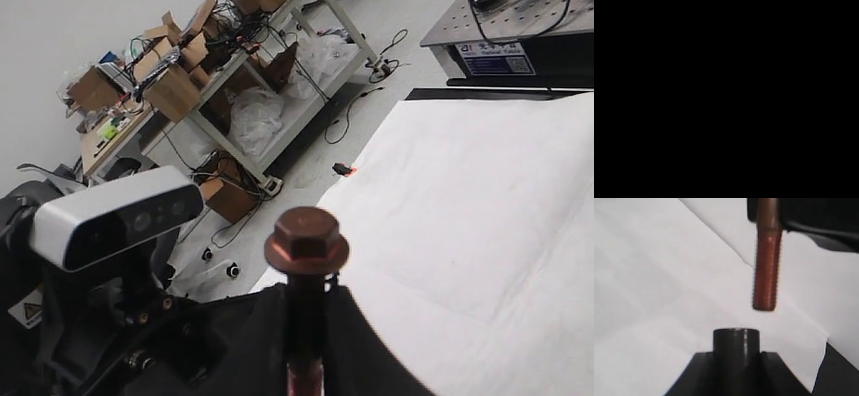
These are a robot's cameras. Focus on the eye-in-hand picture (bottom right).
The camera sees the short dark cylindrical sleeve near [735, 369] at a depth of 11 cm.
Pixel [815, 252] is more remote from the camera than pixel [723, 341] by 60 cm.
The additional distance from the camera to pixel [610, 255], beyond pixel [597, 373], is 15 cm.
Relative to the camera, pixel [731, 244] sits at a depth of 81 cm.
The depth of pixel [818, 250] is 71 cm.
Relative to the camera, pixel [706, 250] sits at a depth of 74 cm.
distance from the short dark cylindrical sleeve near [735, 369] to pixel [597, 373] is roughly 34 cm
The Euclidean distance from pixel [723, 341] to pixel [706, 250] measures 64 cm.
